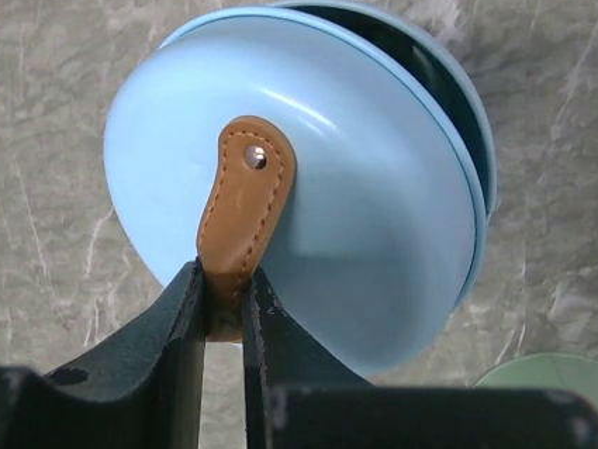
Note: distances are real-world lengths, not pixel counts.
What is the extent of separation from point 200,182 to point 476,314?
239 millimetres

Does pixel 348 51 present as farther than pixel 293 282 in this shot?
No

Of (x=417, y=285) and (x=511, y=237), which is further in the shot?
(x=511, y=237)

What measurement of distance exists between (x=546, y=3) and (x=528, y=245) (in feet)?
0.411

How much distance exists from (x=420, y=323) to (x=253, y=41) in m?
0.074

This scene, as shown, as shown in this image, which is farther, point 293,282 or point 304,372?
point 293,282

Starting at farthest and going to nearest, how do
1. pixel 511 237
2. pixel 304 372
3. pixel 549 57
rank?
pixel 511 237 > pixel 549 57 > pixel 304 372

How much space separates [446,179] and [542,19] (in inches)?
8.17

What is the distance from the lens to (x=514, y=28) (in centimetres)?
28.4

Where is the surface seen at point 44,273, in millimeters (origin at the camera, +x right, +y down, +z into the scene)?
(-183, 36, 383)

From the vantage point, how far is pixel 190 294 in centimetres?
11.5

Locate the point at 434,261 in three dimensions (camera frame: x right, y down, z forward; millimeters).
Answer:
(29, 8, 122)

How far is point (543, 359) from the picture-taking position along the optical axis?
323mm

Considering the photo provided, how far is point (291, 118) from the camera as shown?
0.113 meters

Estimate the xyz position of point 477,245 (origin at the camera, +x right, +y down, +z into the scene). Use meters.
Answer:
(0.041, 0.005, 0.133)

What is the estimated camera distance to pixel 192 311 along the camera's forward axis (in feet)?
0.348

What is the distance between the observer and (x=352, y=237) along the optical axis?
4.84 inches

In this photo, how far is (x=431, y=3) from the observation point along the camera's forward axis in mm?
287

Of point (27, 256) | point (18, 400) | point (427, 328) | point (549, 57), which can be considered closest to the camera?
point (18, 400)

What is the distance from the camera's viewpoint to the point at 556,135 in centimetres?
29.4

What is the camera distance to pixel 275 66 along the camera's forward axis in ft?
0.374

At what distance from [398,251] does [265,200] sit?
0.031 m

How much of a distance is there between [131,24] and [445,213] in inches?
10.54
